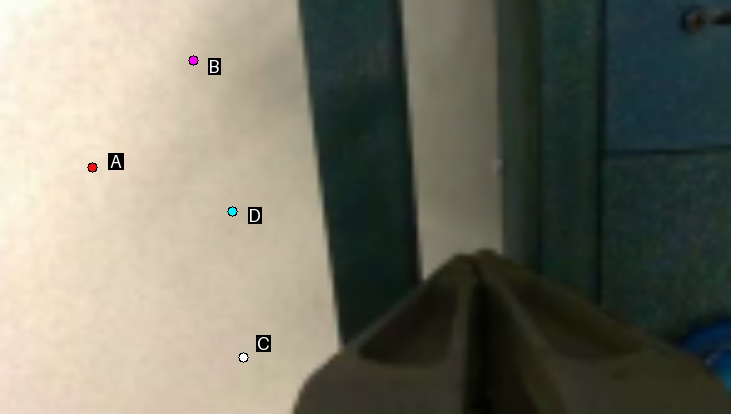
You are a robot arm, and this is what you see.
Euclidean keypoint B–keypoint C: 95 millimeters
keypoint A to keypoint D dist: 40 millimeters
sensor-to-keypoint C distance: 226 millimeters
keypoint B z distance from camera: 187 millimeters
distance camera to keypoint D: 205 millimeters
